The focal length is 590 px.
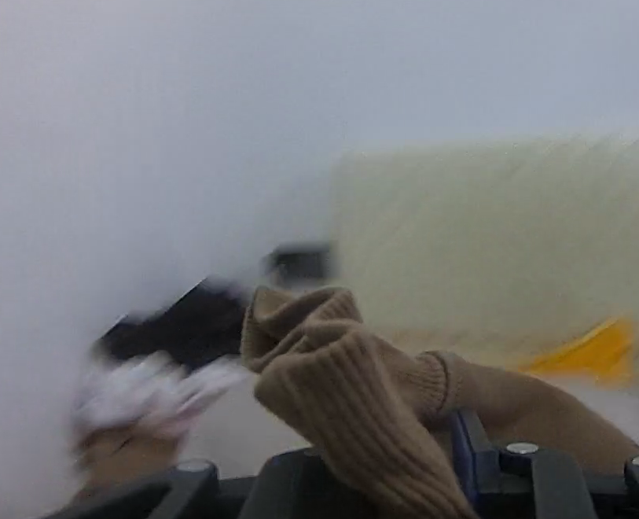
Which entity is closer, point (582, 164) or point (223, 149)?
point (582, 164)

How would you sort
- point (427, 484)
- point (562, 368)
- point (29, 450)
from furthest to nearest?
point (29, 450) > point (562, 368) > point (427, 484)

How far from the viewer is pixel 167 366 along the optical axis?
1213 millimetres

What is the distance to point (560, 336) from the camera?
0.964 m

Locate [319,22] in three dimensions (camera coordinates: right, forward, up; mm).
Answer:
(-13, 1201, 518)

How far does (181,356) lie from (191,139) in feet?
1.749

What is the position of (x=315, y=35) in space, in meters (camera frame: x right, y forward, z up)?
(-0.020, 1.209, 0.489)

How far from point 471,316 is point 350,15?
677 millimetres

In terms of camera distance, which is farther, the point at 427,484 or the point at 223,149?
the point at 223,149

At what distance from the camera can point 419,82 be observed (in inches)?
43.28

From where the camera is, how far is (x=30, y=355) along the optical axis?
1.126 m

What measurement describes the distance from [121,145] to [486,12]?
886mm

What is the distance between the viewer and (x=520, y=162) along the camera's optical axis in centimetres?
98.2

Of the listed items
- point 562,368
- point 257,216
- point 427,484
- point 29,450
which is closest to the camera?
point 427,484

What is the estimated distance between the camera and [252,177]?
1.326m

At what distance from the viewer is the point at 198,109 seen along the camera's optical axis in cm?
140.1

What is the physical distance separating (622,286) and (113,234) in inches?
43.55

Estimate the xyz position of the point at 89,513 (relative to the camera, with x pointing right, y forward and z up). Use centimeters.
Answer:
(-3.5, 7.6, -3.6)

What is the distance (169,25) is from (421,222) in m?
0.909

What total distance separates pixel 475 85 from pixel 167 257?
86.6cm

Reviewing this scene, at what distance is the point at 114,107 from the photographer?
4.347ft

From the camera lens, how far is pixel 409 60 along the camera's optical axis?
43.50 inches
